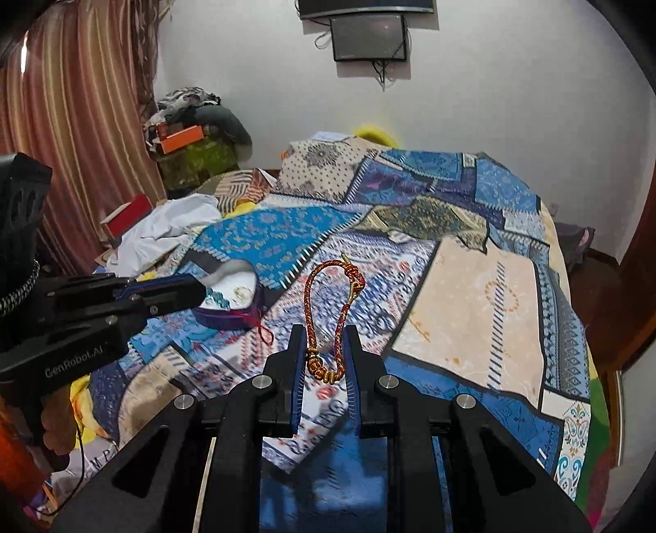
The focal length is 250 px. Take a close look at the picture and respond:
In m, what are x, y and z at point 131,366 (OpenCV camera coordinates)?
(-0.234, 0.118, 0.235)

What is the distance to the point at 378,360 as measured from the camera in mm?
90

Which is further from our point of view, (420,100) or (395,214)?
(420,100)

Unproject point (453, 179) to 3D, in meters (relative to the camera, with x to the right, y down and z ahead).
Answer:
(0.383, -0.263, 0.622)

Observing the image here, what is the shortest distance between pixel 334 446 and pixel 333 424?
0.019m

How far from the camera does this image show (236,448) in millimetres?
50

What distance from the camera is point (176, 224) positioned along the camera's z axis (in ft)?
2.545

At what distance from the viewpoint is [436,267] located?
10.93 inches

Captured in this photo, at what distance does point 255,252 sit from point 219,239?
6.8 centimetres

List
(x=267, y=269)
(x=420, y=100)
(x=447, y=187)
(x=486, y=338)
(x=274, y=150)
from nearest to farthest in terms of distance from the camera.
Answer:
1. (x=486, y=338)
2. (x=267, y=269)
3. (x=447, y=187)
4. (x=420, y=100)
5. (x=274, y=150)

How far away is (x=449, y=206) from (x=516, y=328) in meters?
0.322

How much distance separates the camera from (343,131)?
137.2cm

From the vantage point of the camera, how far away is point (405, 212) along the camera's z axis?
0.459 metres

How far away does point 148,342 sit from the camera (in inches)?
10.70

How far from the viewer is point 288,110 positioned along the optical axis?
1.387 meters

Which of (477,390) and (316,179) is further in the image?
(316,179)

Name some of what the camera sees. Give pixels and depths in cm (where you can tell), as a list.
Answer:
- patterned blue patchwork bedspread (472, 295): 25.5 cm
- curtain (70, 135)
- red-and-gold braided cord bracelet (328, 295)

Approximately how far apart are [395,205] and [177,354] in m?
0.460
